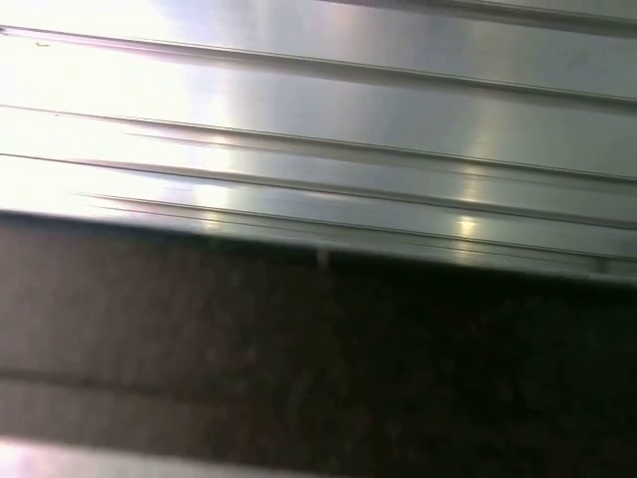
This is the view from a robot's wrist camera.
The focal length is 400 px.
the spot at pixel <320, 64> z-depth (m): 0.196
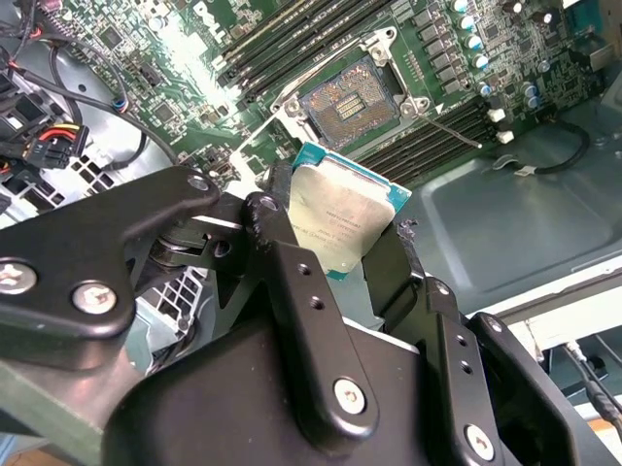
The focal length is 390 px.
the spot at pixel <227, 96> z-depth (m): 0.286
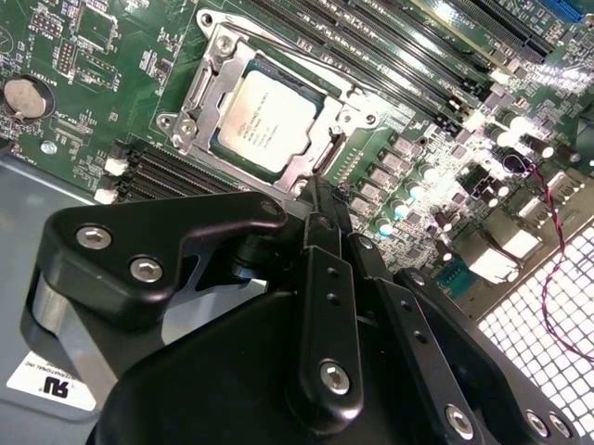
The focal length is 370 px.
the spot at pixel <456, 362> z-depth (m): 0.095
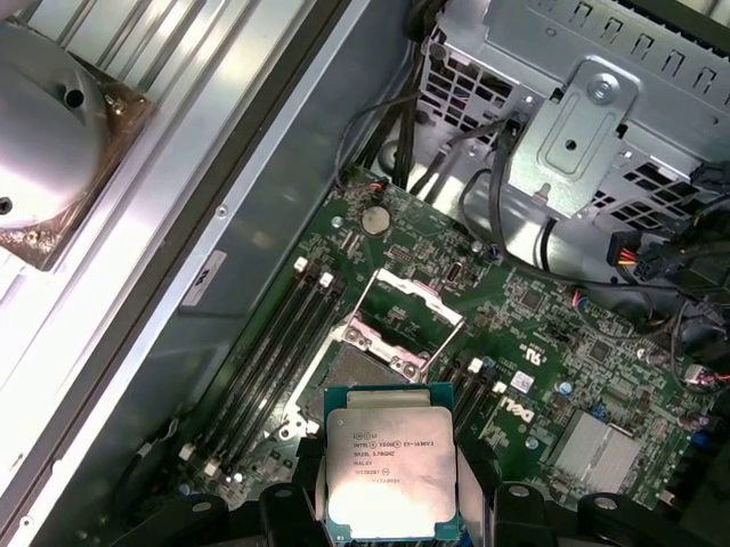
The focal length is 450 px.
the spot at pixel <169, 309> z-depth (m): 0.173
